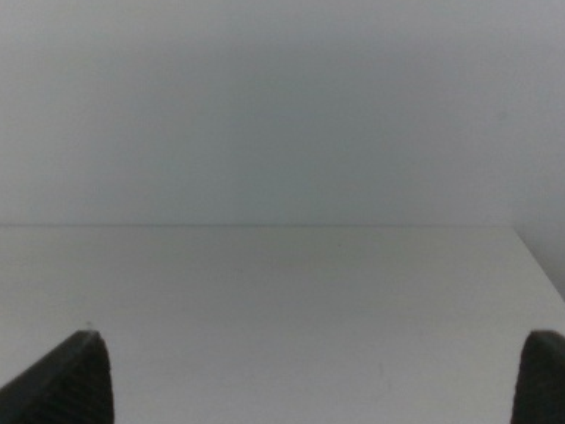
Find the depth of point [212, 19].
58.7cm
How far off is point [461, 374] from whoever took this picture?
44.6cm
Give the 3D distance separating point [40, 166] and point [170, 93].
15.4cm
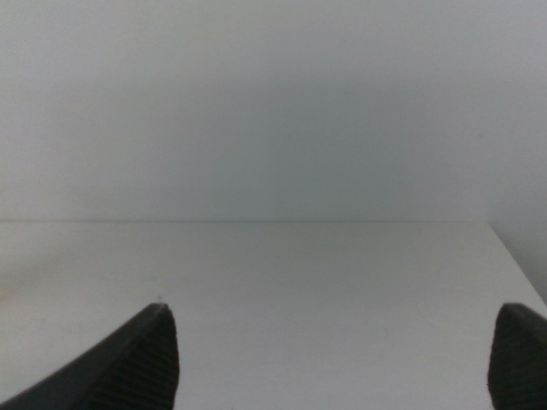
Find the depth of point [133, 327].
10.5cm
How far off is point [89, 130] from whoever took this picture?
64.4cm
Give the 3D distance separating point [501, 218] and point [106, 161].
50.2cm
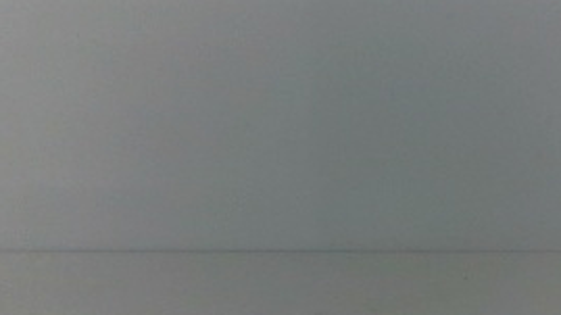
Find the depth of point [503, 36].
60.0cm
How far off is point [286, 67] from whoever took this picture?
62.4cm
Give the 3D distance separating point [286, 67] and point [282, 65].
0.3cm
